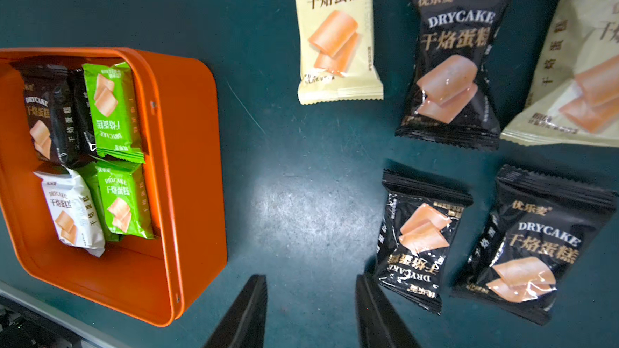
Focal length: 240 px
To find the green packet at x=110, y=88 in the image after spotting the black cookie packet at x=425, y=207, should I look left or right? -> Left
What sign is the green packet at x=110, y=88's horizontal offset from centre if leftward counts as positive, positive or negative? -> Positive
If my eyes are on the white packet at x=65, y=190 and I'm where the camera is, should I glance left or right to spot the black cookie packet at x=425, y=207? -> Right
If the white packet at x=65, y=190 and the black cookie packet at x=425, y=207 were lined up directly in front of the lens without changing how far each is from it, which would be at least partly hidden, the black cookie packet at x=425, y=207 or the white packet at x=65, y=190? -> The white packet
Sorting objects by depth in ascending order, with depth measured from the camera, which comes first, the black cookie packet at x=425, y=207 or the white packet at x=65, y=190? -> The black cookie packet
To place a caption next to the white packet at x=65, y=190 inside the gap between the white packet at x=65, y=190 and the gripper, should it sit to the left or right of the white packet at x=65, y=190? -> Right
